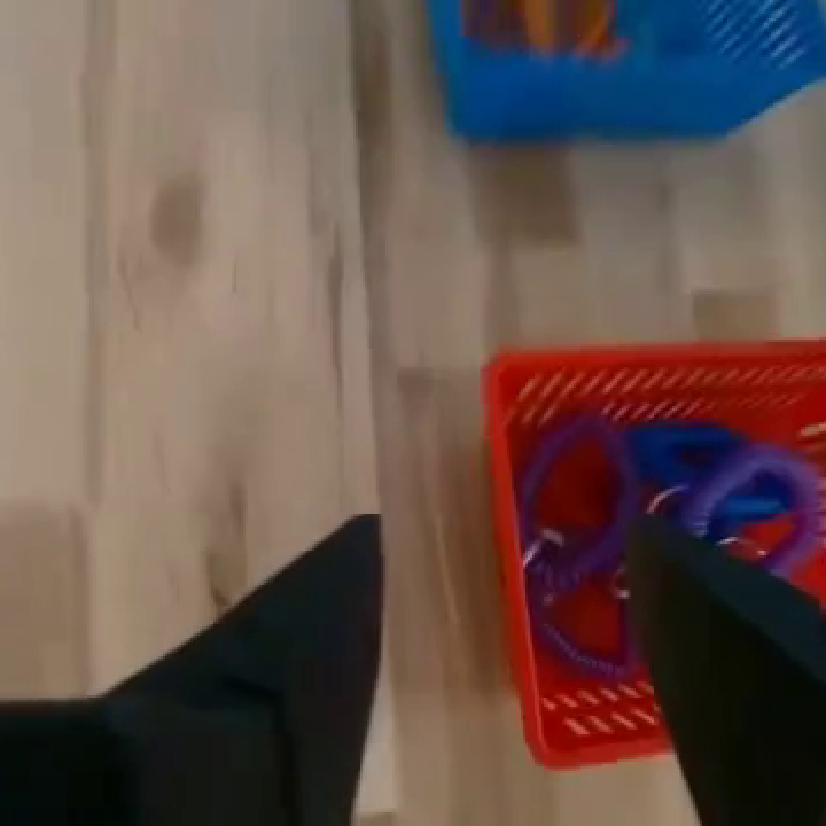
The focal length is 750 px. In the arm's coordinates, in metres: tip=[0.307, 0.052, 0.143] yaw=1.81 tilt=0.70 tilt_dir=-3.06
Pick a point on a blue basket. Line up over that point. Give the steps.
Blue basket: pixel (563, 102)
Spot straight below the gripper: (420, 610)
Error right in the picture ≈ 0.044 m
Error up in the picture ≈ 0.173 m
Picture right, in the arm's axes = (cos(yaw), sin(yaw)) = (cos(1.81), sin(1.81)) = (-0.237, 0.972)
Picture up, in the arm's axes = (-sin(yaw), cos(yaw)) = (-0.972, -0.237)
Move = error right * picture right + error up * picture up = 0.044 * (-0.237, 0.972) + 0.173 * (-0.972, -0.237) = (-0.179, 0.002) m
Goal = tip + move = (0.307, 0.052) + (-0.179, 0.002) = (0.128, 0.054) m
Length of the move = sqrt((-0.179)^2 + 0.002^2) = 0.179 m
Lined up already (within 0.02 m)? 0.179 >= 0.02, so no
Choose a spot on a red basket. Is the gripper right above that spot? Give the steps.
Red basket: pixel (817, 398)
Spot straight below the gripper: (420, 610)
Error right in the picture ≈ 0.140 m
Error up in the picture ≈ 0.074 m
Picture right, in the arm's axes = (cos(yaw), sin(yaw)) = (cos(1.81), sin(1.81)) = (-0.237, 0.972)
Picture up, in the arm's axes = (-sin(yaw), cos(yaw)) = (-0.972, -0.237)
Move = error right * picture right + error up * picture up = 0.140 * (-0.237, 0.972) + 0.074 * (-0.972, -0.237) = (-0.105, 0.119) m
Goal = tip + move = (0.307, 0.052) + (-0.105, 0.119) = (0.202, 0.171) m
Length of the move = sqrt((-0.105)^2 + 0.119^2) = 0.159 m
Lined up (within 0.02 m)? 0.159 >= 0.02, so no
